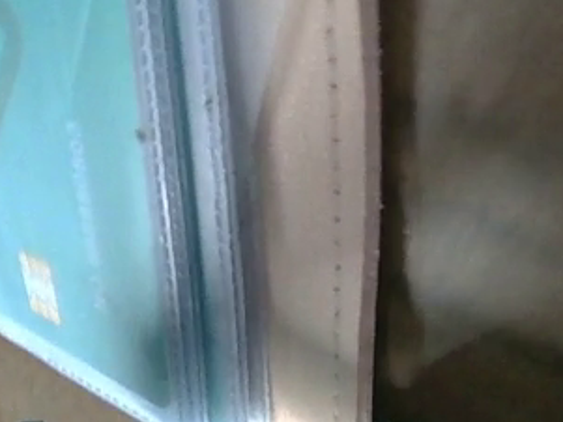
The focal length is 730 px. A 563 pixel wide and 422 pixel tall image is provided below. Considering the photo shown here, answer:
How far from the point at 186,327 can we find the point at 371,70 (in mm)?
39

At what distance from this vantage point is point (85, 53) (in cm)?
8.3

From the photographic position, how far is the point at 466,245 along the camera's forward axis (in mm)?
81

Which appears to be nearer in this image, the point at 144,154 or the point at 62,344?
the point at 144,154

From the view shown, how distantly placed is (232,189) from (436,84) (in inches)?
0.99

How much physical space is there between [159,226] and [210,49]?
0.022 m

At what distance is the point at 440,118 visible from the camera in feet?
0.251

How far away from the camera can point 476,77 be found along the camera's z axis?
0.239 ft

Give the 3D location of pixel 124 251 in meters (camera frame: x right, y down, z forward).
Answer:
(-0.020, 0.005, 0.092)

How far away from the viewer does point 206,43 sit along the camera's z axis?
0.077 m

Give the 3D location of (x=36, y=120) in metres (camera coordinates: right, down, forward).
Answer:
(-0.032, -0.012, 0.094)

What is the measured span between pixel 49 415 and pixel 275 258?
0.089 meters

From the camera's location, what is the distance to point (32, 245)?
0.106 meters

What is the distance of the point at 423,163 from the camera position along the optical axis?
0.261ft

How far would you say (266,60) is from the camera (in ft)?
0.254

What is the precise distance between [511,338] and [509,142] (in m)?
0.022

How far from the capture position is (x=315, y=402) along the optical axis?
3.75 inches

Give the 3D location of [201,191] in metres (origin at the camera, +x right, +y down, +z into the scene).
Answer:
(-0.009, -0.002, 0.084)

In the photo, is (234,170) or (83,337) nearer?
(234,170)

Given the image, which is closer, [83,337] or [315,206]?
[315,206]
